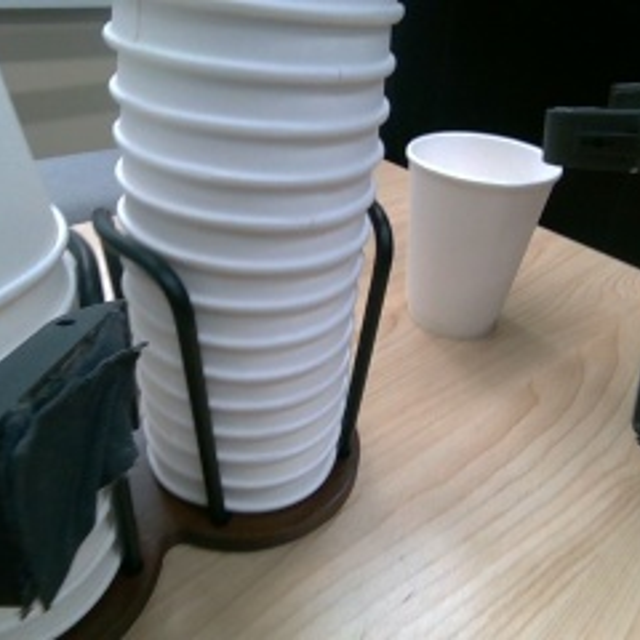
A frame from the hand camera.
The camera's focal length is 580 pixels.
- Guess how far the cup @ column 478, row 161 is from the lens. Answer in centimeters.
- 37.1 cm
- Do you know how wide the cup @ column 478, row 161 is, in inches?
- 2.7 in
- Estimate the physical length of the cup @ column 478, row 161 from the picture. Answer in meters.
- 0.127 m
